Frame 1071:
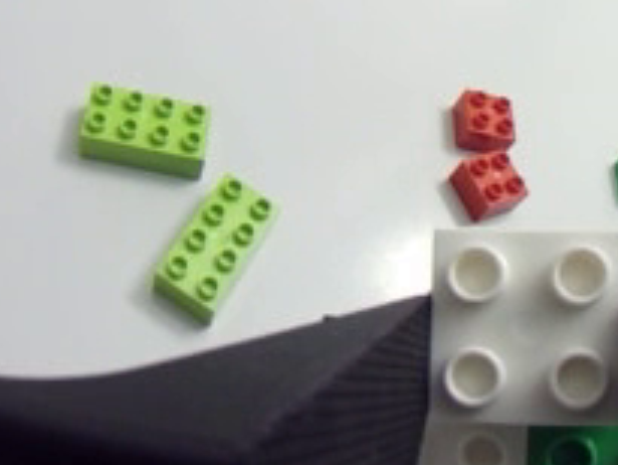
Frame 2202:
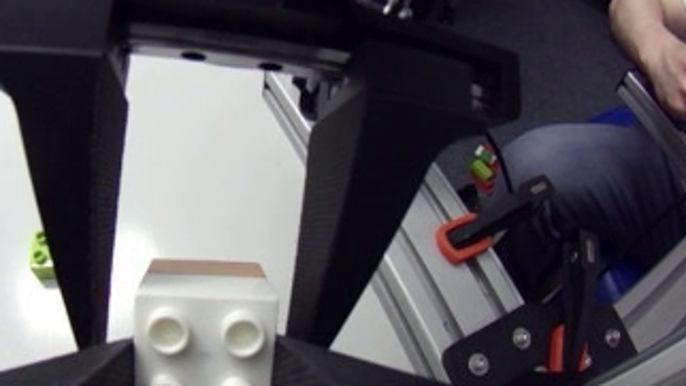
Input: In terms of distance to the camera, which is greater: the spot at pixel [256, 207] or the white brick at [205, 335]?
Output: spot at pixel [256, 207]
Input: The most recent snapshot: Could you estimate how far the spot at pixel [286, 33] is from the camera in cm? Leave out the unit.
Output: 11.1
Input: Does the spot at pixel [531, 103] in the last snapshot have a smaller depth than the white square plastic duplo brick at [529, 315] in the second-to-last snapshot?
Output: nope
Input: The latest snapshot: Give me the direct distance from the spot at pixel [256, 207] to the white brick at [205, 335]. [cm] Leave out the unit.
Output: 27.3
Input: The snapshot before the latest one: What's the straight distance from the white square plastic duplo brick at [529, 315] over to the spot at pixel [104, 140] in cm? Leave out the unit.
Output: 25.5
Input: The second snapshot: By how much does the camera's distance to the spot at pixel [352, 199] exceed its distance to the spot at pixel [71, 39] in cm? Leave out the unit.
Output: 2.2
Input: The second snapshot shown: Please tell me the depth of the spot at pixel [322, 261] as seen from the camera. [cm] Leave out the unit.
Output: 10.9
